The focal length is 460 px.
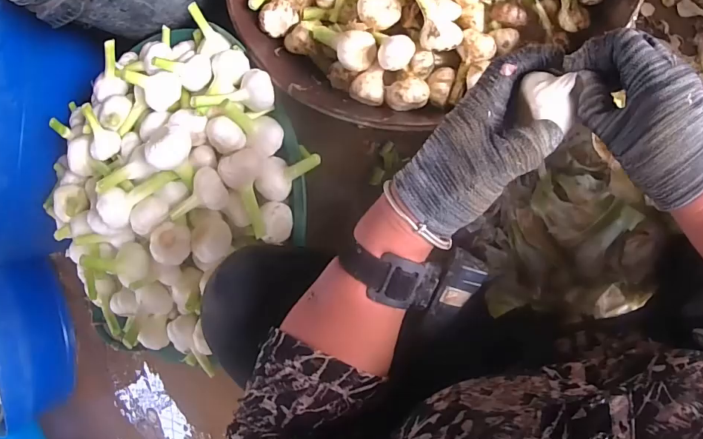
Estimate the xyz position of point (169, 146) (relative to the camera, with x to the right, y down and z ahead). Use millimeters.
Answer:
(-232, -86, 536)

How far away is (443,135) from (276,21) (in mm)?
445

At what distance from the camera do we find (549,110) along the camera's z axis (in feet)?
0.881

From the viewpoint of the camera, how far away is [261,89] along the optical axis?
58.9 cm

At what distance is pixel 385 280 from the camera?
305 millimetres

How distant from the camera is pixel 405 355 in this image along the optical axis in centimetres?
34.2

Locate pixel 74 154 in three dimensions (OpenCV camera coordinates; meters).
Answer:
(-0.453, -0.090, 0.631)

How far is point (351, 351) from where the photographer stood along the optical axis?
12.25 inches

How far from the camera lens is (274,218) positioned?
614mm

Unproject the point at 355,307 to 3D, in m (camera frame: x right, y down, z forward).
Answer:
(0.001, 0.060, 0.311)

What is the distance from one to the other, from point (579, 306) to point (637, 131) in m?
0.415

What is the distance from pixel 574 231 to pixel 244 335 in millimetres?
413

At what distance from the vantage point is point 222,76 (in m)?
0.592

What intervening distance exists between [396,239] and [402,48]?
34.8cm

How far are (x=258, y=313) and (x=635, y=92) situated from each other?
1.103 feet

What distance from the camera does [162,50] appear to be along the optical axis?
0.617 m

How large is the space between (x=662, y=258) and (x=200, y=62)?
687mm

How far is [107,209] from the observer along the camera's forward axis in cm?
54.6
